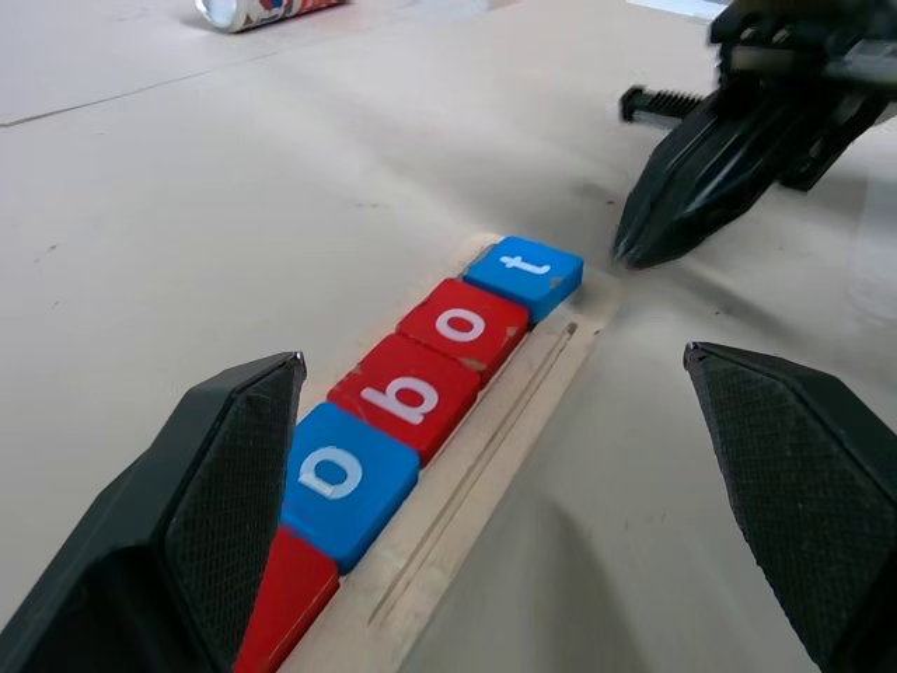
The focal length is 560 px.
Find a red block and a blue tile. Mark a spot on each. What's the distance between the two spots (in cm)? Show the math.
Red block: pixel (409, 391), depth ~ 14.4 cm
Blue tile: pixel (351, 473), depth ~ 12.5 cm
Offset across the image ~ 2.1 cm
Depth offset = 14.4 - 12.5 = 1.9 cm
Distance = sqrt(offset across the image**2 + depth offset**2) = sqrt(2.1**2 + 1.9**2) = 2.8 cm
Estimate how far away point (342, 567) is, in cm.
11.3
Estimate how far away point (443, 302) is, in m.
0.172
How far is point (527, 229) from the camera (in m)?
0.224
